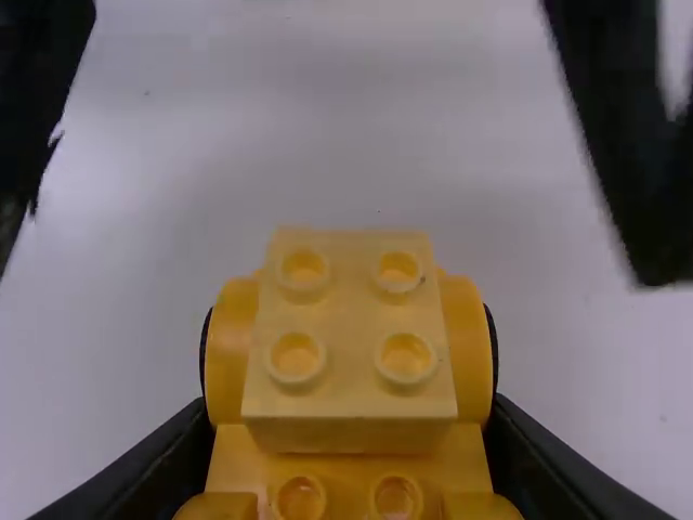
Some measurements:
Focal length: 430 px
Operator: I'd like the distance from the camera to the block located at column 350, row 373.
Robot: 6.5 centimetres.
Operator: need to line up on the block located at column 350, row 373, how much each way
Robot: Left 0.0 centimetres / up 3.0 centimetres.
